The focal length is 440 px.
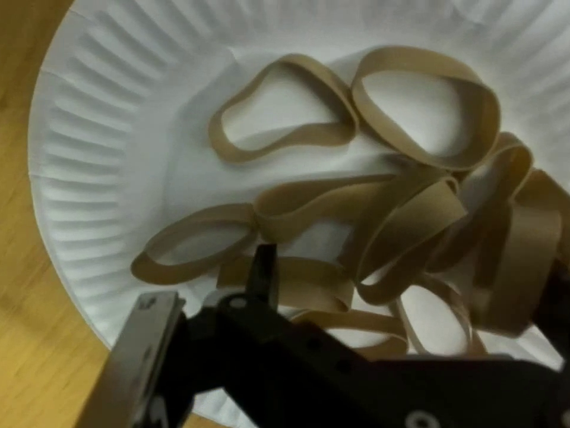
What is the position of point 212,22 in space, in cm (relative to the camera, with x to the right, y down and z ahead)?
(-2.2, -5.9, 13.8)

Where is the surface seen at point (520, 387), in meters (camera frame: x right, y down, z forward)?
(0.045, 0.033, 0.081)

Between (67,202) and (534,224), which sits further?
(67,202)

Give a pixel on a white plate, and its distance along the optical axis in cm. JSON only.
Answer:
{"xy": [82, 201], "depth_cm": 18.0}

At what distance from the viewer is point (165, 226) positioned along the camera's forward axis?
181 millimetres

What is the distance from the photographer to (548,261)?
126mm

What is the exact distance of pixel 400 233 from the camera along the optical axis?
0.144 meters

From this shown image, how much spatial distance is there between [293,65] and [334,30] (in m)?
0.017

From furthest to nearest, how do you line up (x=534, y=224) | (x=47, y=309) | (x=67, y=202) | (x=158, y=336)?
1. (x=47, y=309)
2. (x=67, y=202)
3. (x=534, y=224)
4. (x=158, y=336)

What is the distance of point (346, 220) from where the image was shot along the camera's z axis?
16.3 centimetres

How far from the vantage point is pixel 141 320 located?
11.1 cm

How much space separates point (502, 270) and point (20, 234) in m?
0.193

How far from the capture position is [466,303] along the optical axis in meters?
0.158

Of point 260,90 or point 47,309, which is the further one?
point 47,309

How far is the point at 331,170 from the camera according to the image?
0.159 meters

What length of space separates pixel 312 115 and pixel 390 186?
0.120ft

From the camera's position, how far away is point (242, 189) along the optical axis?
169 mm

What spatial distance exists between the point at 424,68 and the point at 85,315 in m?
0.172
